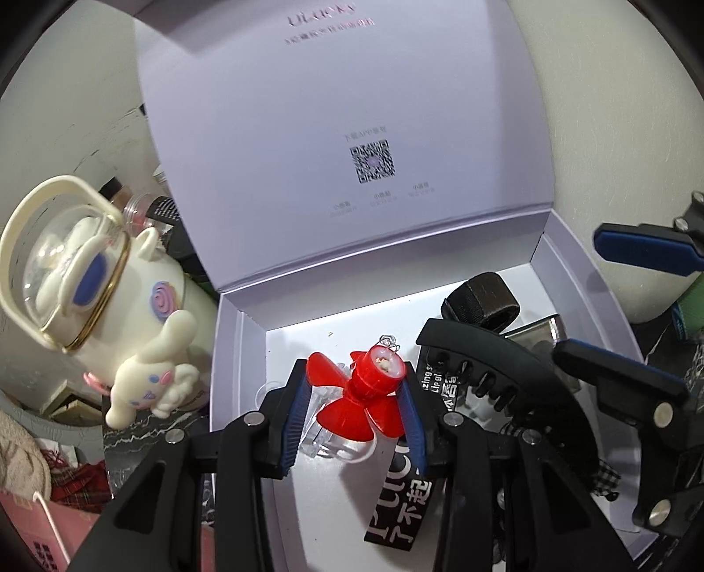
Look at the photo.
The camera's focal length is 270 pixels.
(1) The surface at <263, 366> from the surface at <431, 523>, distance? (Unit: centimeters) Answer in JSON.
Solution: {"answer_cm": 14.8}
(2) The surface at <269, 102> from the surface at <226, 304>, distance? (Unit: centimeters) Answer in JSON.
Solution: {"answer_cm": 12.0}
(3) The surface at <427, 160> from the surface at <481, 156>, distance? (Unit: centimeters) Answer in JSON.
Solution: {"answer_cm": 3.1}
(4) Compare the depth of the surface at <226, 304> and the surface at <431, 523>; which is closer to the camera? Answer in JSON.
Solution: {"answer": "surface at <431, 523>"}
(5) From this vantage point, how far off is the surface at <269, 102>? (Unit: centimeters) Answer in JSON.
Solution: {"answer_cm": 10.2}
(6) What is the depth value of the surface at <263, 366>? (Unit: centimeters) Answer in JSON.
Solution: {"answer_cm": 17.8}
